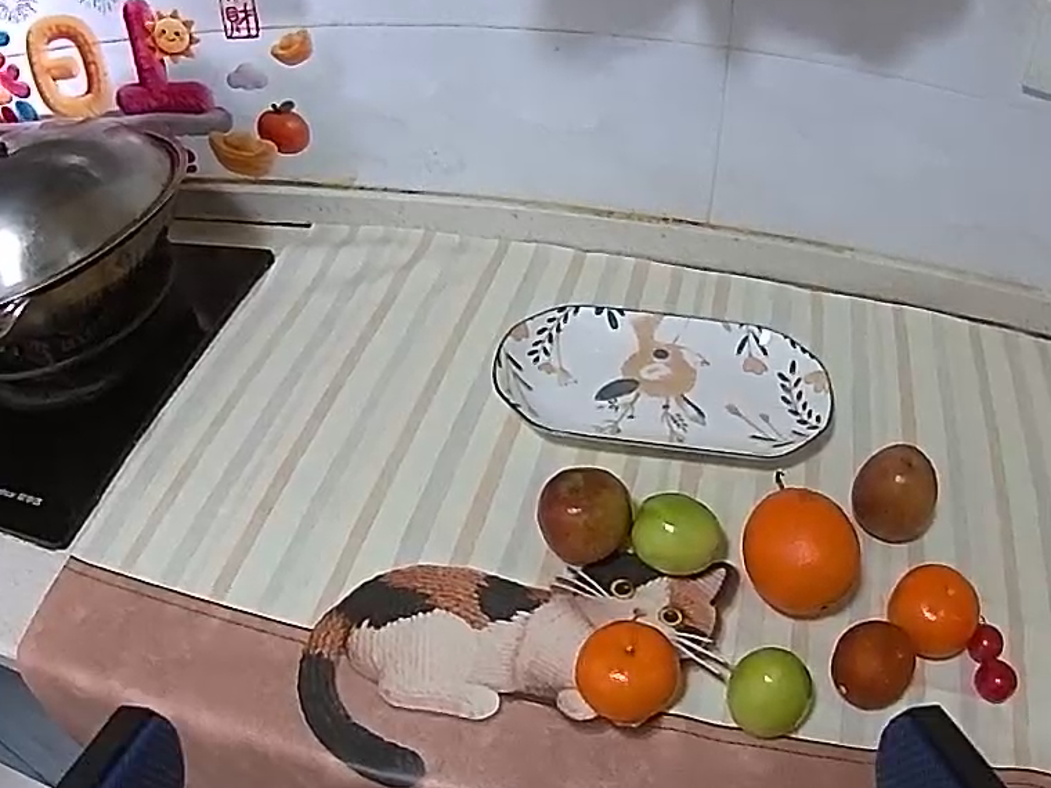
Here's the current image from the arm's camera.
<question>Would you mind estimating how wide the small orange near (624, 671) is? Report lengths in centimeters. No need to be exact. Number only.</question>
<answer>6</answer>
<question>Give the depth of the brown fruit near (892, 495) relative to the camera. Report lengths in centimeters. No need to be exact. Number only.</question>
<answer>56</answer>
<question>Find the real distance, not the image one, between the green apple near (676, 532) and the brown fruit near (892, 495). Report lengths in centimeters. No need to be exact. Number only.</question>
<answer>16</answer>
